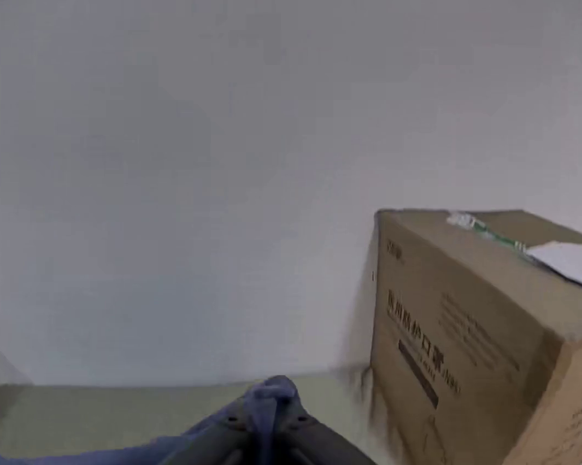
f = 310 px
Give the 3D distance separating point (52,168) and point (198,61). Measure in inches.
It comes to 18.8 in.
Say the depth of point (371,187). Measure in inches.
The depth is 31.9 in.
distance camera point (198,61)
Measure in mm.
Looks like 669 mm.
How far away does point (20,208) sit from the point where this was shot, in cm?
Around 66.9 cm.
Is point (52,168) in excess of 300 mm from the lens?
yes
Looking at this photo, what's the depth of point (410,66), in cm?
73.2 cm.
